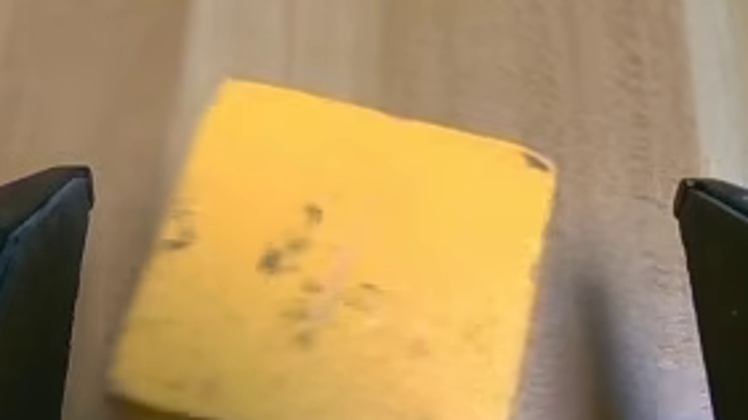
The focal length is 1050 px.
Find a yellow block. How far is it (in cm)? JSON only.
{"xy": [336, 304], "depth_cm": 10.4}
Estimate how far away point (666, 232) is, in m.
0.151
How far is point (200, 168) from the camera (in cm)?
11.3
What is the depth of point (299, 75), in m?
0.164
